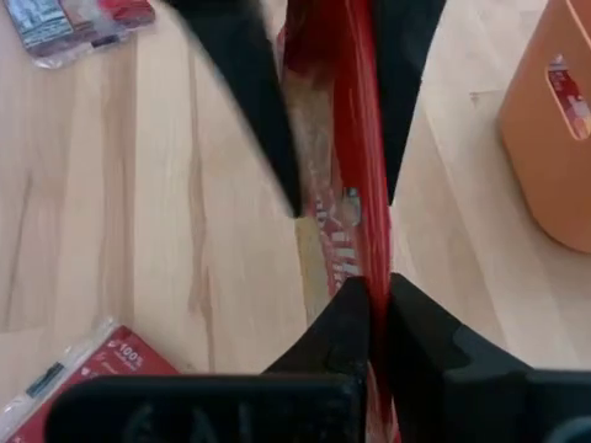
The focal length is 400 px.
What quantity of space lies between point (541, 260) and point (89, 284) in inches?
12.03

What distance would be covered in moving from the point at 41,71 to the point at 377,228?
0.346 meters

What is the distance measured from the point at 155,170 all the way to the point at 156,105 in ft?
0.197

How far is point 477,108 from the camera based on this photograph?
32.9 centimetres

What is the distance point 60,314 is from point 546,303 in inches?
12.34

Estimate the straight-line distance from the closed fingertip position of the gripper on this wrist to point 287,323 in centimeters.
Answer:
15.2

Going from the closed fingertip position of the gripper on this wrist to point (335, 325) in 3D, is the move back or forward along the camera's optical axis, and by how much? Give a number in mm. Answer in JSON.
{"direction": "back", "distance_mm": 35}

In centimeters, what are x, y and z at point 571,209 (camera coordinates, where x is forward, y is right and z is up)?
(23.8, 17.6, 0.7)

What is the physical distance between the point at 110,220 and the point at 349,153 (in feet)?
0.742

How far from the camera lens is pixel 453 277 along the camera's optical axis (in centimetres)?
26.5

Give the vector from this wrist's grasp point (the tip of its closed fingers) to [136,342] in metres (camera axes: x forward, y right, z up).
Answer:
(0.128, -0.111, -0.051)

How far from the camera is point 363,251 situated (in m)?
0.099

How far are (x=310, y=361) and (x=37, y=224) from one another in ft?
0.909

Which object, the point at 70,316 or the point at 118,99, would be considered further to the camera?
the point at 118,99

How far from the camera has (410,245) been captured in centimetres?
27.5

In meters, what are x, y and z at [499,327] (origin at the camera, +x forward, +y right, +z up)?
(0.251, 0.134, -0.070)

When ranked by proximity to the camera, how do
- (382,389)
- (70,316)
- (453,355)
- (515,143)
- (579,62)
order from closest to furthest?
(453,355) < (382,389) < (579,62) < (70,316) < (515,143)

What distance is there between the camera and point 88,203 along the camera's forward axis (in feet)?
0.931

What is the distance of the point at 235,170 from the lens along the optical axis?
0.976ft

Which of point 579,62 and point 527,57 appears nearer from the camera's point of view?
point 579,62

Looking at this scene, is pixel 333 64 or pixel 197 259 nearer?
pixel 333 64

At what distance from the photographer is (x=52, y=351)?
24.2cm

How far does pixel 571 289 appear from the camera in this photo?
0.262 meters

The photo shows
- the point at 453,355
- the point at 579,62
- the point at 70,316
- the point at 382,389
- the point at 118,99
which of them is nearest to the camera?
the point at 453,355

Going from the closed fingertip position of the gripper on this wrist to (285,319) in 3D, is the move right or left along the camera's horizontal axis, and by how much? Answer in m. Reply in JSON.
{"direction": "left", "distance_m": 0.026}

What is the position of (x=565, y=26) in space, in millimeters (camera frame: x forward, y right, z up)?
(215, 155, 112)

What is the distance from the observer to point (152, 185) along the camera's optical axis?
0.291 m
